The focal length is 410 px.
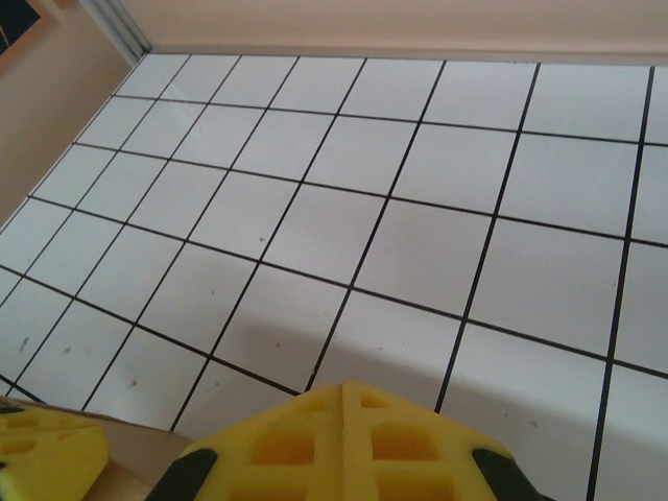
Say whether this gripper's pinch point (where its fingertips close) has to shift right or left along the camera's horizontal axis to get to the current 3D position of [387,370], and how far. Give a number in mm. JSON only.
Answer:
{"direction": "right", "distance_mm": 40}

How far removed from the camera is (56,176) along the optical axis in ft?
1.898

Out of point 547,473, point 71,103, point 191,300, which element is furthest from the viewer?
point 71,103

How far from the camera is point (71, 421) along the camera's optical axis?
0.546ft

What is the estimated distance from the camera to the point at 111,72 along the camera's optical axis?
69.9 cm

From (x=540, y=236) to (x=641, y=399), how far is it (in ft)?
0.443

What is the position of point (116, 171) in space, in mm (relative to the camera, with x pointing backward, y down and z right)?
(-545, -111, -289)

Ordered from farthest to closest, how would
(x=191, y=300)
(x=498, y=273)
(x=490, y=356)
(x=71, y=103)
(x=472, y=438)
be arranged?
1. (x=71, y=103)
2. (x=191, y=300)
3. (x=498, y=273)
4. (x=490, y=356)
5. (x=472, y=438)

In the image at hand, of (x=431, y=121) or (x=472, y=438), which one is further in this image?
(x=431, y=121)

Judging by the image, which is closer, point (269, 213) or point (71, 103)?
point (269, 213)

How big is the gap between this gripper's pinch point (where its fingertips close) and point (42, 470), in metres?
0.119

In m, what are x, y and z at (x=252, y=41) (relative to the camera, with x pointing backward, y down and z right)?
(-0.612, -0.319, -0.122)

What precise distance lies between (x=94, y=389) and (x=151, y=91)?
444 millimetres

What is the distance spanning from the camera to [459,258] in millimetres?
350

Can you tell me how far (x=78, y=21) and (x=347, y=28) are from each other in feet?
1.447

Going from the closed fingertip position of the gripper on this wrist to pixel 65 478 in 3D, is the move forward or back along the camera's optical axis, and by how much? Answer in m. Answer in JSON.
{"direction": "forward", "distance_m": 0.054}

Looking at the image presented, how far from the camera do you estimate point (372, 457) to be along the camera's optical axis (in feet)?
0.204

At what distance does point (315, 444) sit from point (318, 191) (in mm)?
376

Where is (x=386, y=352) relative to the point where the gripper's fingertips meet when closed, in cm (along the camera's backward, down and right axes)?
(-23.5, 4.3, 4.0)

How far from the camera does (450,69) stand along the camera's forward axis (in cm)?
46.4

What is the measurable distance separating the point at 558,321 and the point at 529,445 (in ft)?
0.298

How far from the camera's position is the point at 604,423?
0.871 feet

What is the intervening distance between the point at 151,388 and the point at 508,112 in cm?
43.3

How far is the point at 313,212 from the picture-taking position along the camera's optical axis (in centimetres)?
41.8

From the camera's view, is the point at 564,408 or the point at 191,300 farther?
the point at 191,300

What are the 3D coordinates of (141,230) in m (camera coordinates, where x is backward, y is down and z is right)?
(-0.476, -0.029, -0.223)

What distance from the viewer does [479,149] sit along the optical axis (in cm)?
39.9
